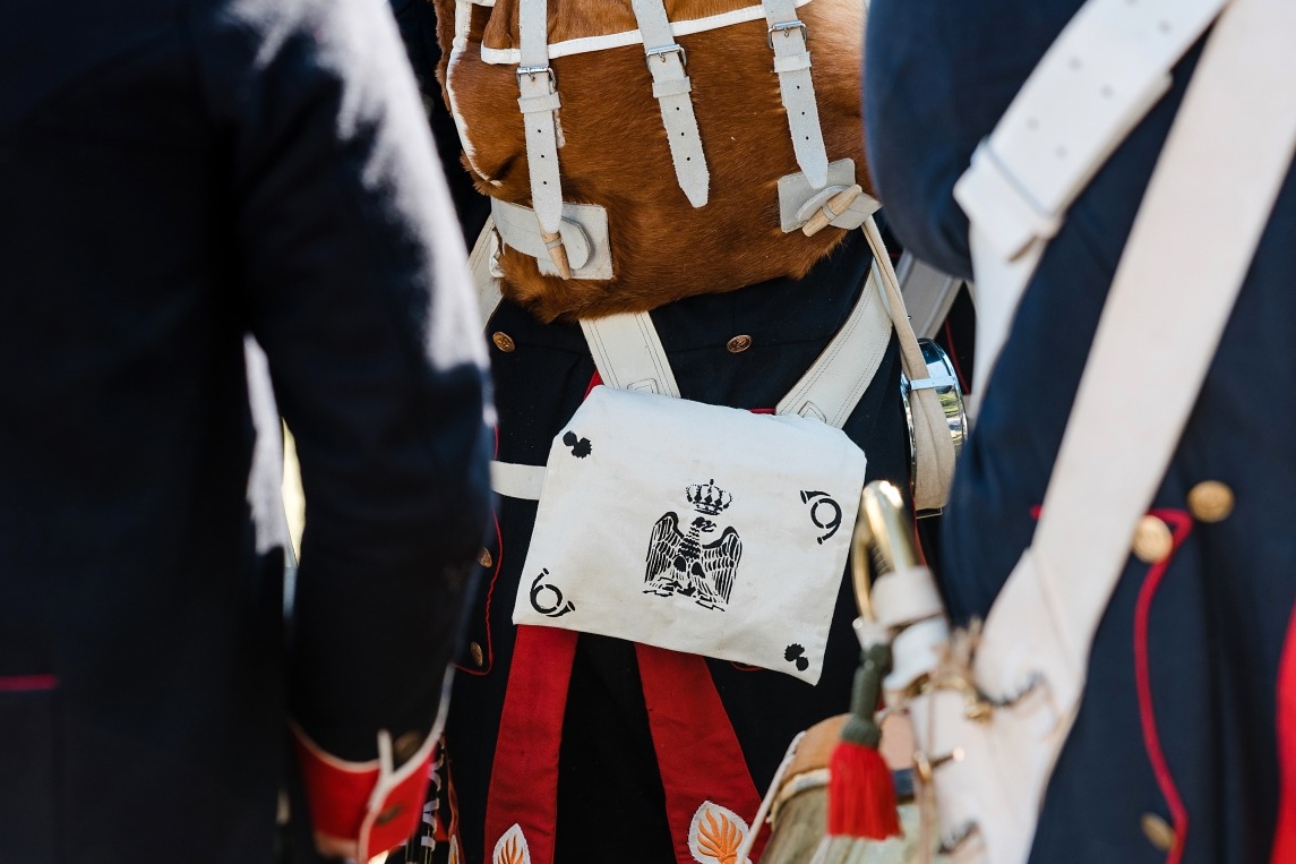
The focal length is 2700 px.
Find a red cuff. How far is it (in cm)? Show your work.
Pixel: (363, 795)
Opposite edges: (302, 781), (420, 809)
Size in pixels = sqrt((420 - 302)**2 + (809 - 781)**2) = 121 px
True size ~ 8.4 cm
Distance from the camera = focal length * true size / size in pixels = 2700 * 8.4 / 121 = 187.4 cm
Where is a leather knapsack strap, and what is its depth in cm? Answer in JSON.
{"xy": [669, 85], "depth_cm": 235.2}
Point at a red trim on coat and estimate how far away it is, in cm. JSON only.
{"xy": [523, 779], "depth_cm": 248.3}
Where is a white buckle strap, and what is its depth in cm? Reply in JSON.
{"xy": [542, 126], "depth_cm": 235.9}
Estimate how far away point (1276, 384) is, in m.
1.679
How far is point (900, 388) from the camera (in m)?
2.499
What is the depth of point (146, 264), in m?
1.719
